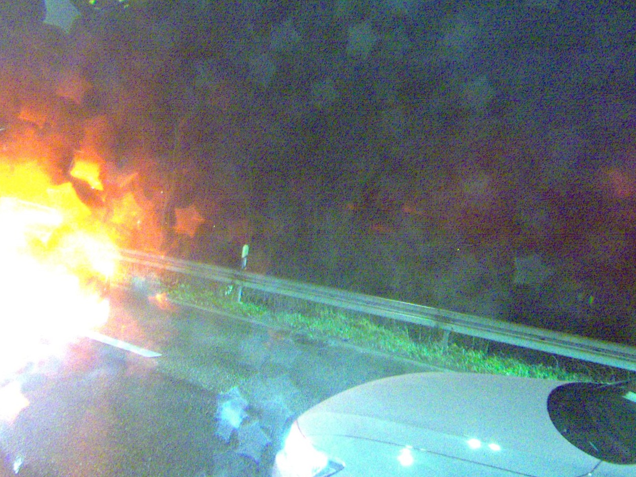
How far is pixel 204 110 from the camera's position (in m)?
15.7

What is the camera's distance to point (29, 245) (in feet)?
14.3

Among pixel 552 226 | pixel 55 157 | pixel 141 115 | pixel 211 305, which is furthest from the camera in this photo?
pixel 552 226

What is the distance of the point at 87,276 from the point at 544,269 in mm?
26830

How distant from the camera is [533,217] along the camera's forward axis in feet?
82.0

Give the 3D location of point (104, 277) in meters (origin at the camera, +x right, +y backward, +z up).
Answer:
(-2.16, -4.96, -0.38)

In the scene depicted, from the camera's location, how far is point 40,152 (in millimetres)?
20461

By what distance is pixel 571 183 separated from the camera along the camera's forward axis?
979 inches

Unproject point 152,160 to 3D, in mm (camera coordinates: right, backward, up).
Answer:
(-5280, -15772, 2397)

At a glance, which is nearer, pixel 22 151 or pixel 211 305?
pixel 211 305

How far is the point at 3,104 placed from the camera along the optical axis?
33302mm

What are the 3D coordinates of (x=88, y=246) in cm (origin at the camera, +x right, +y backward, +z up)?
(-228, -483, -8)

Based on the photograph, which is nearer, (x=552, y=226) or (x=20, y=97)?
(x=552, y=226)

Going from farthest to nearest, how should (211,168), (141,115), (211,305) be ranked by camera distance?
(211,168) → (141,115) → (211,305)

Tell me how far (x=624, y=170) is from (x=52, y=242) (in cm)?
1464

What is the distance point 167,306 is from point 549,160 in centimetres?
2331

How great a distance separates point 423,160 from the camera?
1304 centimetres

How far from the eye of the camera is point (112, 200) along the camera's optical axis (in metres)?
18.0

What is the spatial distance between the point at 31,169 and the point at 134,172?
780 centimetres

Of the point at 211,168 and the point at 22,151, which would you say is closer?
the point at 211,168

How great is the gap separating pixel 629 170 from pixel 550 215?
35.9 feet

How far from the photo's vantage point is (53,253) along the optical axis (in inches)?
177

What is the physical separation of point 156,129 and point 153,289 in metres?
7.08
